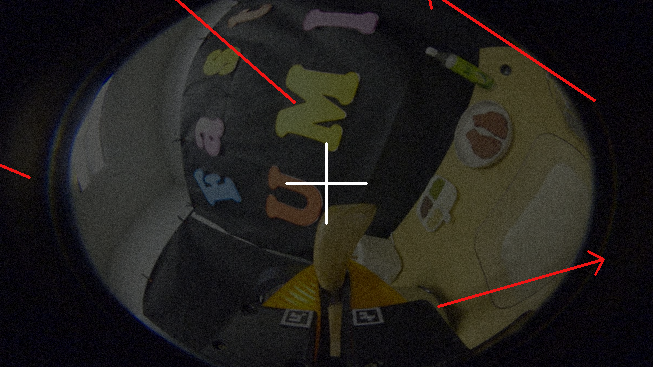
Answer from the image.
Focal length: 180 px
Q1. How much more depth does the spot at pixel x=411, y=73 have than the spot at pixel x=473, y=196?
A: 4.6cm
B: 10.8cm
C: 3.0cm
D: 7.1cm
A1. B

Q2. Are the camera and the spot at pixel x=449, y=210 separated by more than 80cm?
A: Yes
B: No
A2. B

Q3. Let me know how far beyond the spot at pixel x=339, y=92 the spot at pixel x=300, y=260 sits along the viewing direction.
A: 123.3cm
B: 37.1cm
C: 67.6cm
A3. B

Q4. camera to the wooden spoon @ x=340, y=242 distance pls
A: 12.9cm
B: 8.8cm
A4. B

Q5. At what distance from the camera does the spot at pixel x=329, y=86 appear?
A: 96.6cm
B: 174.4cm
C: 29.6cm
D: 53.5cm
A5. D

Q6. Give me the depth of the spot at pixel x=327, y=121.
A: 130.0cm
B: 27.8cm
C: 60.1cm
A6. C

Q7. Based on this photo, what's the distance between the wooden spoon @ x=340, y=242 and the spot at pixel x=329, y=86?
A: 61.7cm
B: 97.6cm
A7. A

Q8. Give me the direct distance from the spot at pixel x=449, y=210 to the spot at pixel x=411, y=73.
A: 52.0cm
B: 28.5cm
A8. A

